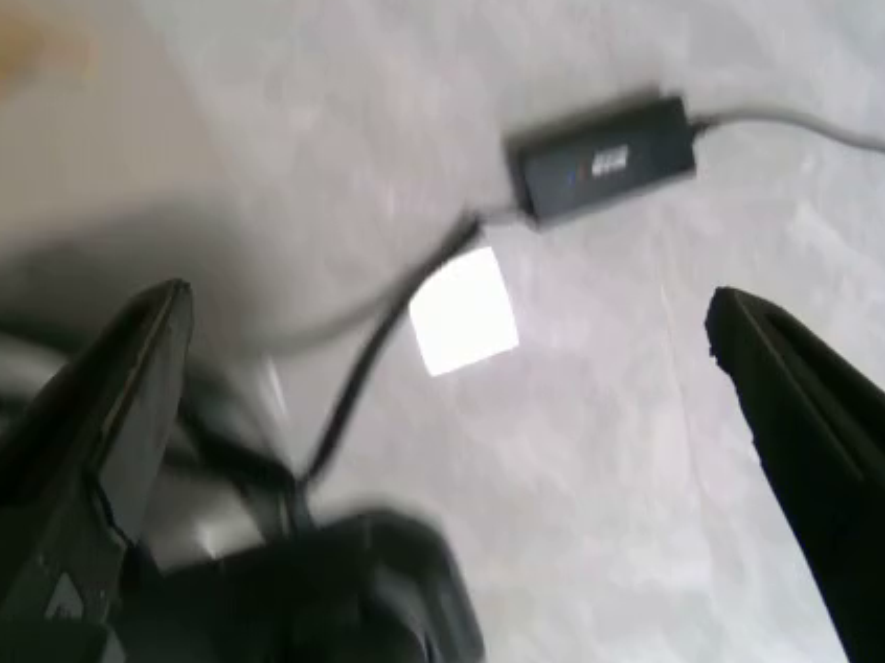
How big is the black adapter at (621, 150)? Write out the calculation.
Actual span ≈ 20.8 cm
Opposite edges: (518, 187), (692, 126)
Span in pixels = √((692 - 518)² + (187 - 126)²) = 184 px
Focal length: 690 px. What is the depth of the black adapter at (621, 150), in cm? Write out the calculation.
Depth = focal length · actual span / span in pixels = 690 · 20.8 / 184 = 78.0 cm
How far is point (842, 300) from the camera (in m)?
0.877
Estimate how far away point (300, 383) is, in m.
0.831
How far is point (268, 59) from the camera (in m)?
0.712
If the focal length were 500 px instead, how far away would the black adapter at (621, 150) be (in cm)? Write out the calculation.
Depth = focal length · actual span / span in pixels = 500 · 20.8 / 184 = 56.5 cm
